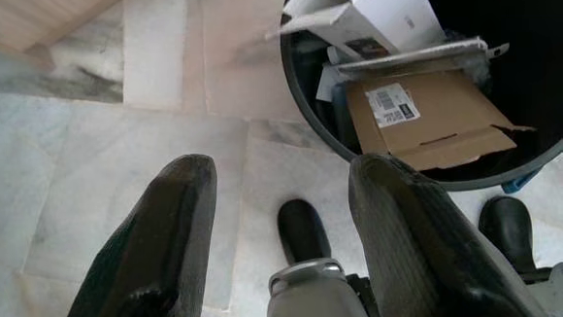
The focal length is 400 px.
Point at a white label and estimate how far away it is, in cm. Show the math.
Location: (393, 107)
Edges: (373, 111), (410, 99)
Size in pixels = sqrt((410 - 373)**2 + (111 - 99)**2) = 39 px
True size ~ 4.8 cm
Distance from the camera = focal length * true size / size in pixels = 400 * 4.8 / 39 = 49.2 cm
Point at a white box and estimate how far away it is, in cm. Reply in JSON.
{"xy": [367, 7], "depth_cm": 39.0}
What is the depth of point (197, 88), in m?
0.688
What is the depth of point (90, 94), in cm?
71.7
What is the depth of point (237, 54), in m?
0.684
